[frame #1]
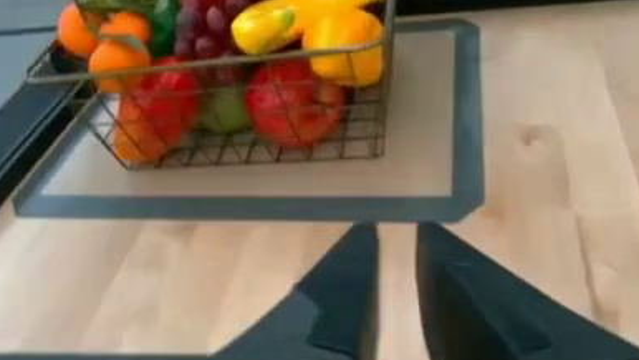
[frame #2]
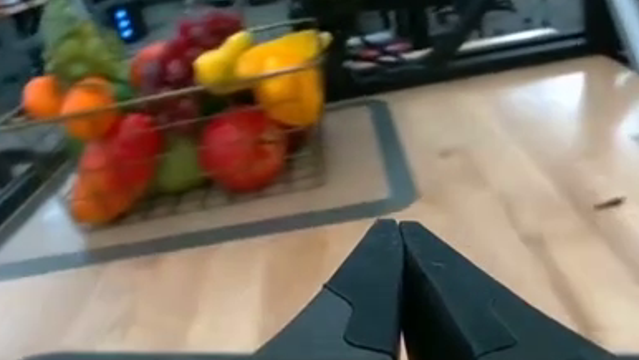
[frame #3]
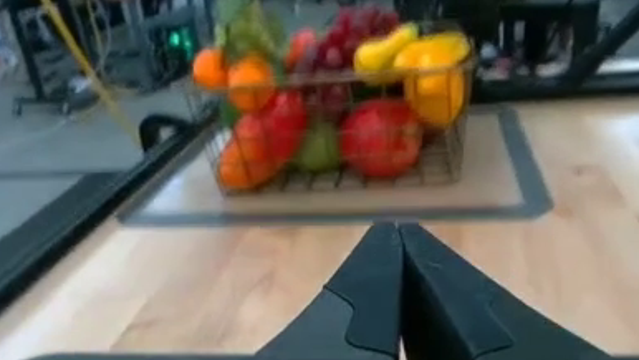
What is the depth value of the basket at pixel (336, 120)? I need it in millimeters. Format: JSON {"answer_mm": 530}
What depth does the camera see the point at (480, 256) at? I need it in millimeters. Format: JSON {"answer_mm": 401}
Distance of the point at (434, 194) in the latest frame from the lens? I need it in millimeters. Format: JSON {"answer_mm": 500}
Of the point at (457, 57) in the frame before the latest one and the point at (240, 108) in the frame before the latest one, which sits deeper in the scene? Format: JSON {"answer": "point at (457, 57) in the frame before the latest one"}
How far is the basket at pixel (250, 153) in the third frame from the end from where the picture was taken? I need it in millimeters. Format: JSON {"answer_mm": 476}
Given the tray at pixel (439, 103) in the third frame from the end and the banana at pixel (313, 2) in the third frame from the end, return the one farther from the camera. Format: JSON {"answer": "tray"}
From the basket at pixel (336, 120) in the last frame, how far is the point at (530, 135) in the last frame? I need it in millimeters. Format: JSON {"answer_mm": 233}
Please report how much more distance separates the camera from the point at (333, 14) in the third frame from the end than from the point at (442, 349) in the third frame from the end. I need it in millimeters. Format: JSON {"answer_mm": 293}
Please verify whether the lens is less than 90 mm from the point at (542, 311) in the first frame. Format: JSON {"answer": true}
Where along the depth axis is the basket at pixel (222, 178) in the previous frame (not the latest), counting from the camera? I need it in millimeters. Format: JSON {"answer_mm": 500}
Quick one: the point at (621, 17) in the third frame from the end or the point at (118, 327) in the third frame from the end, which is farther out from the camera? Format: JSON {"answer": "point at (621, 17) in the third frame from the end"}
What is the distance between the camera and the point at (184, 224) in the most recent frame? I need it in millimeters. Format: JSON {"answer_mm": 516}
